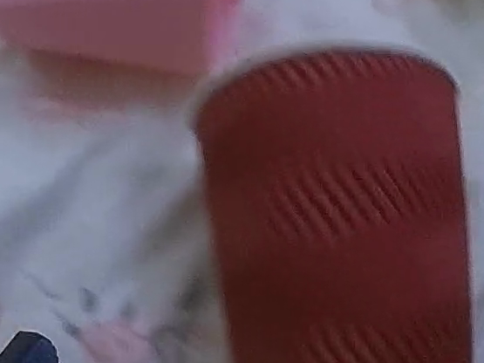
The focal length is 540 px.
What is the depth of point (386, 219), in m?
0.129
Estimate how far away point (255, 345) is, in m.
0.133
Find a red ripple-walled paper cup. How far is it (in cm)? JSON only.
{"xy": [330, 155], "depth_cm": 13.1}
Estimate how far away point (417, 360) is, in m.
0.123
